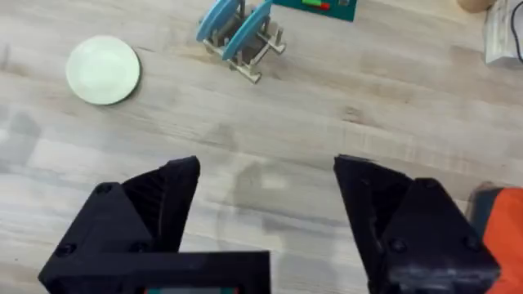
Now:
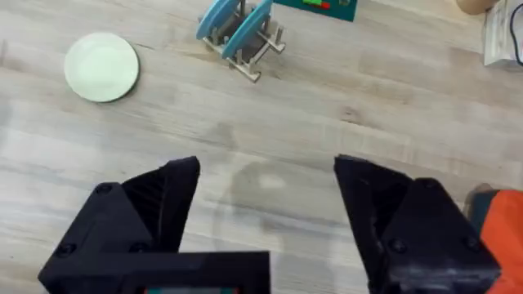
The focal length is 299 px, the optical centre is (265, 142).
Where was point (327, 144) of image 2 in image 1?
[328, 144]
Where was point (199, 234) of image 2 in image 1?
[203, 235]
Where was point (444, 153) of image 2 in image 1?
[446, 151]
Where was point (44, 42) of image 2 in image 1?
[46, 45]
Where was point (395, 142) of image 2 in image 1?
[396, 141]
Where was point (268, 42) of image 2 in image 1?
[268, 44]
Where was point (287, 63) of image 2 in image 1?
[287, 64]
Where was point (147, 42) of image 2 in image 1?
[148, 45]
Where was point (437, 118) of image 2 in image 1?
[439, 116]
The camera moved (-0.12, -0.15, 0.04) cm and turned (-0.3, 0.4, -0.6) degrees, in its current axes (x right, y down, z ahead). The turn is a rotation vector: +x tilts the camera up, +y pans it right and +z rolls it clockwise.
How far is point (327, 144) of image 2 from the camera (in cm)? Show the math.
Match in image 1: (328, 144)
Lens distortion: small
Corrected for the turn = (328, 144) rotated by (0.3, -0.4, 0.6) degrees = (326, 143)
Disparity in x = 326 - 327 = -1 px, too small to triangulate
Depth ≈ 50.9 cm
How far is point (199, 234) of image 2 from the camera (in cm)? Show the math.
Match in image 1: (203, 235)
Lens distortion: small
Corrected for the turn = (203, 235) rotated by (0.3, -0.4, 0.6) degrees = (200, 233)
Disparity in x = 200 - 199 = 1 px, too small to triangulate
Depth ≈ 48.1 cm
